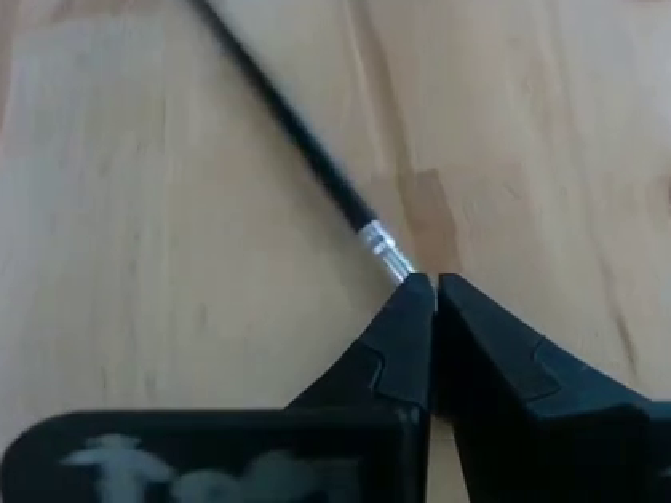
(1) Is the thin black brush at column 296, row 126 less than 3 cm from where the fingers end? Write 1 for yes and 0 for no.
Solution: 0
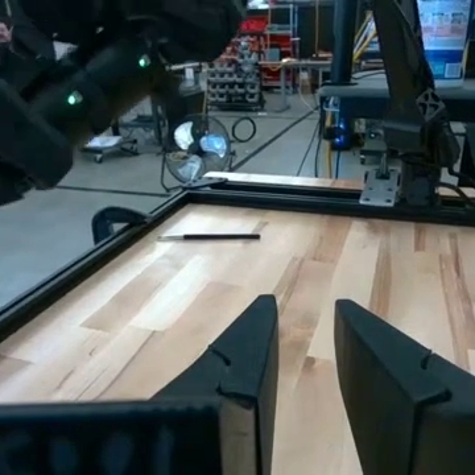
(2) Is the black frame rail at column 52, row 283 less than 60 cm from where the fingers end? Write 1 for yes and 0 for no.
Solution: 1
